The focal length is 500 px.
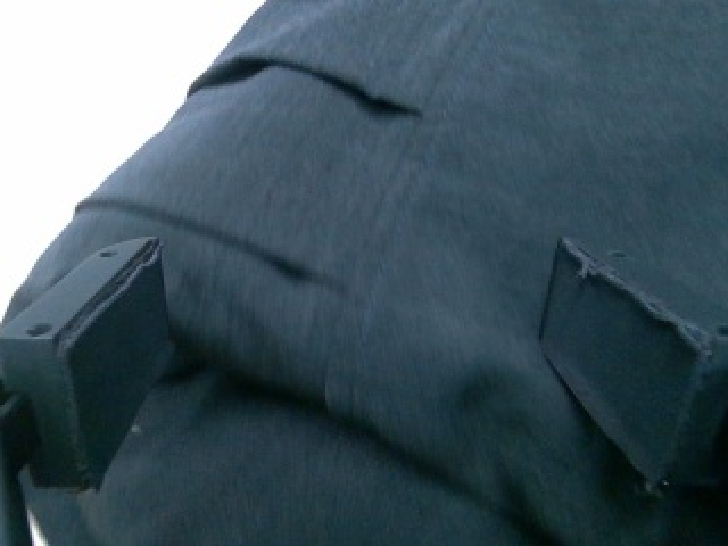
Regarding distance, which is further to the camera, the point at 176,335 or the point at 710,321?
the point at 176,335

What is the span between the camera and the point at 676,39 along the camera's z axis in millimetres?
130

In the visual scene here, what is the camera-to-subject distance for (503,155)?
11.7 centimetres

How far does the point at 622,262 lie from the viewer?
0.299ft

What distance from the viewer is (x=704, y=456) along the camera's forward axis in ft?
0.243

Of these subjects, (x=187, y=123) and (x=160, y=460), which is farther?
(x=187, y=123)

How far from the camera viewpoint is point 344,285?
0.102 m

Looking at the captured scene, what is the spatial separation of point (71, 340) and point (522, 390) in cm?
7.8

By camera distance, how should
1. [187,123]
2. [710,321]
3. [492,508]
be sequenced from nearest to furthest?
[710,321]
[492,508]
[187,123]

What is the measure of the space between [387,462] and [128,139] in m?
0.162

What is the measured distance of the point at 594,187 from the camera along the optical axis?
0.377 ft

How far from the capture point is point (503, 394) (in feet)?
0.313

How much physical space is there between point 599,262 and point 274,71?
9.8 centimetres

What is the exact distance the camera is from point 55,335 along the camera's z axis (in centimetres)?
6.4

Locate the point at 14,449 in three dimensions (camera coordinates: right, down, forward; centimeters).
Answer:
(-4.7, 2.4, 6.3)

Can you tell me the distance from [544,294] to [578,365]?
0.017 meters

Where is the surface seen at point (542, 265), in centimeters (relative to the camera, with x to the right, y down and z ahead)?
(3.7, -0.2, 10.7)

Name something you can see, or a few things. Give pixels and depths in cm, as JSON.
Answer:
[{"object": "dark fabric", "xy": [390, 283], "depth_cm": 10.1}]
